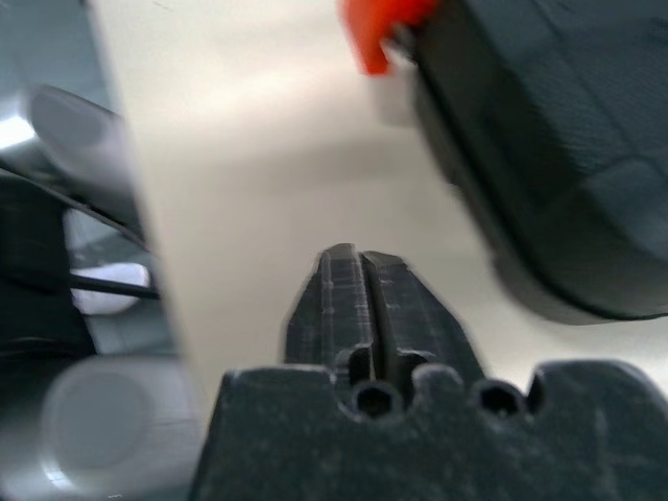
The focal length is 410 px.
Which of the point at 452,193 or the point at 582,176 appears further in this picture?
the point at 452,193

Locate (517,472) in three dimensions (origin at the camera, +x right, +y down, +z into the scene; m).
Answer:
(0.022, 0.026, 0.048)

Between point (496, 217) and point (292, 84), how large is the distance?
0.335 feet

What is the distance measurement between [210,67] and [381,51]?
3.23 inches

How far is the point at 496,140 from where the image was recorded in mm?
118

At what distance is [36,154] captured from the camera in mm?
299

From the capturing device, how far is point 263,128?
0.557ft

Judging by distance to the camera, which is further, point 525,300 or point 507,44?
point 525,300

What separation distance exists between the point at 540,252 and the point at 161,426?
0.245 m

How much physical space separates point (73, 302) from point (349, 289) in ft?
0.874

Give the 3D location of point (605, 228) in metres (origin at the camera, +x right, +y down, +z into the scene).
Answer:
(0.062, -0.004, 0.093)

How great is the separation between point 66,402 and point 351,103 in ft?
0.735

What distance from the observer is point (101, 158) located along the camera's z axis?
31.8 cm

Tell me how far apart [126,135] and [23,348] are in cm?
15.7

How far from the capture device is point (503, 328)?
13.3cm

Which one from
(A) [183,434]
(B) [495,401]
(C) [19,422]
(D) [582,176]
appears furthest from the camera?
(A) [183,434]

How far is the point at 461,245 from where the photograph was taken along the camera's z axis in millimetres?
142

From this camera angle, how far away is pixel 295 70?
0.178m

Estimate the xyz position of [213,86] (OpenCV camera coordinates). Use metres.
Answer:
(-0.050, -0.070, 0.179)

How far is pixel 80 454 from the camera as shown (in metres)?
0.228

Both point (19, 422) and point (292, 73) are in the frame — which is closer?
point (292, 73)

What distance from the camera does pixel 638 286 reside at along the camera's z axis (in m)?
0.099

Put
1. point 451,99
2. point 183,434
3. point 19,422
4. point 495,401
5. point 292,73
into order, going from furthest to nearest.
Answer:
point 183,434 → point 19,422 → point 292,73 → point 451,99 → point 495,401
